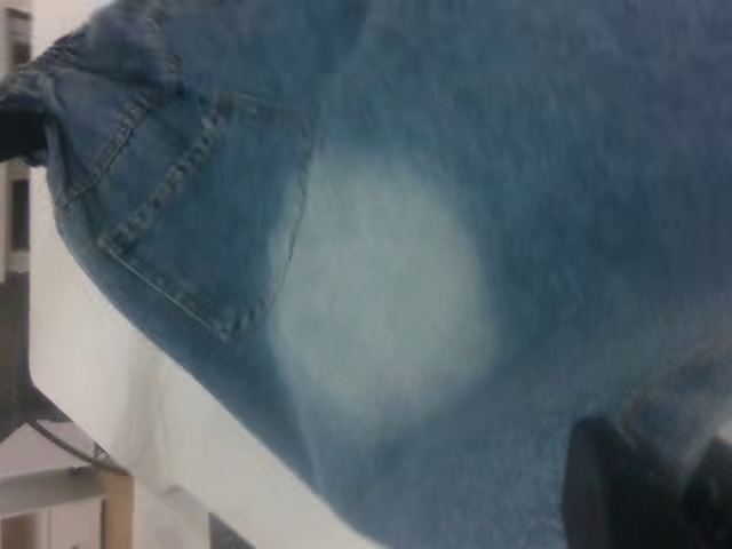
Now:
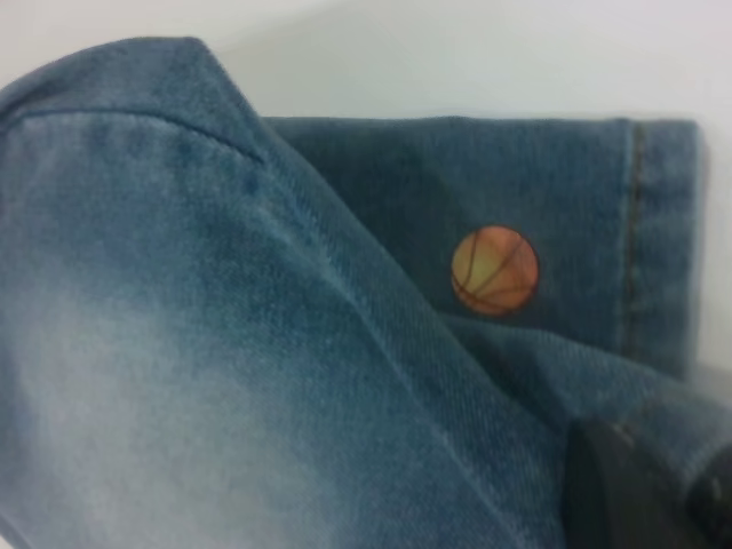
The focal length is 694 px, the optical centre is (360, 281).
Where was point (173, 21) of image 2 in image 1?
out of view
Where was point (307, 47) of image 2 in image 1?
out of view
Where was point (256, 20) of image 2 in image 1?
out of view
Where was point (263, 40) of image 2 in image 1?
out of view
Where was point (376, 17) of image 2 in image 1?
out of view
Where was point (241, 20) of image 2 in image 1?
out of view
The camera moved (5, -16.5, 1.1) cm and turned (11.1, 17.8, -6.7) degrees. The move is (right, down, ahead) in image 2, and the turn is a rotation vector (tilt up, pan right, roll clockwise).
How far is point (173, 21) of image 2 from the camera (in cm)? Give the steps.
In image 1: out of view, so can't triangulate
Depth by eye ≈ 38.9 cm
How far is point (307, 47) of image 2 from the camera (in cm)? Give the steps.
In image 1: out of view, so can't triangulate
Depth by eye ≈ 32.7 cm
